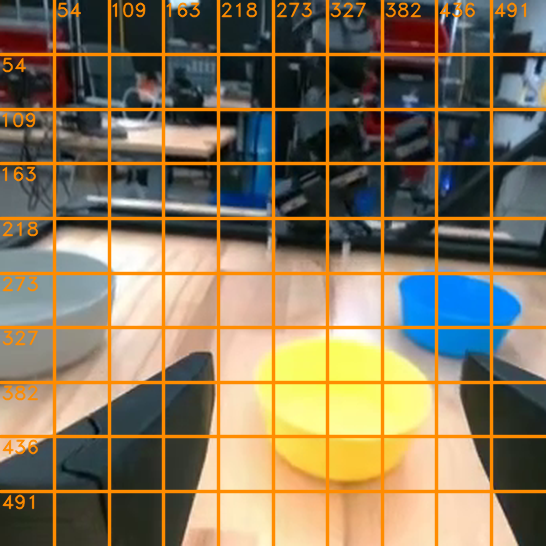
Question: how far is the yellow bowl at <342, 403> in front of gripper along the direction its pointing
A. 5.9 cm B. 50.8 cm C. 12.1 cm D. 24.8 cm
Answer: D.

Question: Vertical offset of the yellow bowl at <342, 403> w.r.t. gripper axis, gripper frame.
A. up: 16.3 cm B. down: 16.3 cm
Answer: B.

